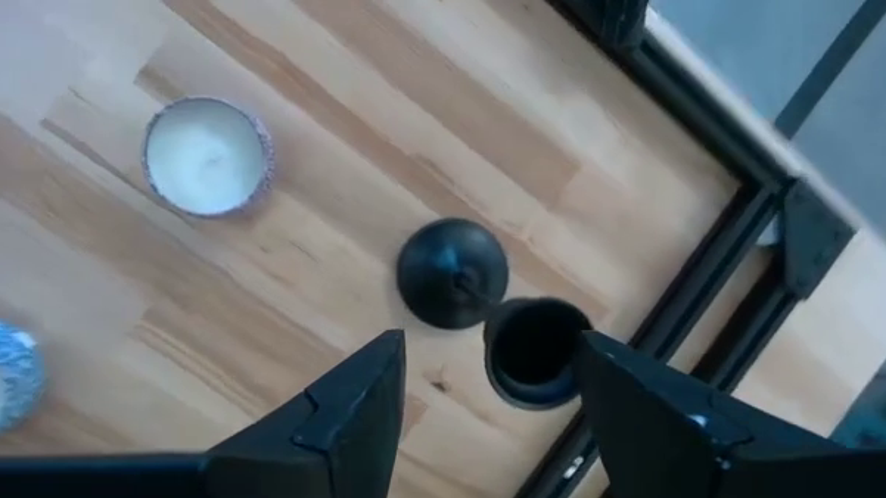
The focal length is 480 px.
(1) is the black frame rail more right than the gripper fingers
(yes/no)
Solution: yes
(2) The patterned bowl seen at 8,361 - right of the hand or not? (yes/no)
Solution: no
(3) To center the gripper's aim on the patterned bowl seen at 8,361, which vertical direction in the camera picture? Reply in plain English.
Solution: Direction: down.
